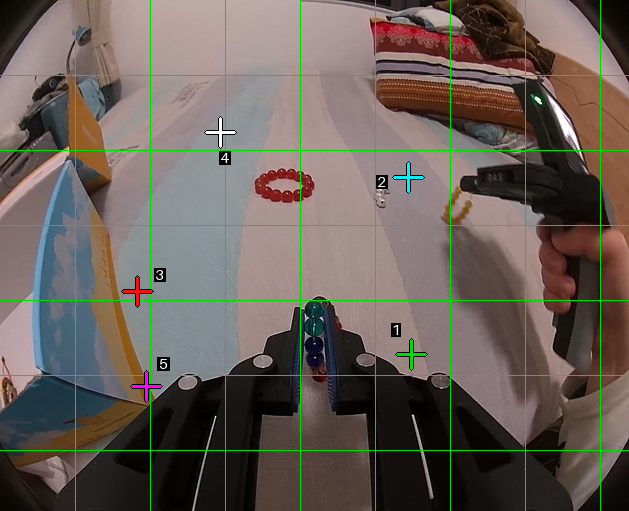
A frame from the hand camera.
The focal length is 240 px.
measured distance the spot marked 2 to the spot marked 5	41.8 centimeters
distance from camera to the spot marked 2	34.6 centimeters
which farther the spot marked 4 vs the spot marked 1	the spot marked 4
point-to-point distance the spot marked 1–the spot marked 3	25.5 centimeters
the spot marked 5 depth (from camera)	13.6 centimeters
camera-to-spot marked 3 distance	18.8 centimeters
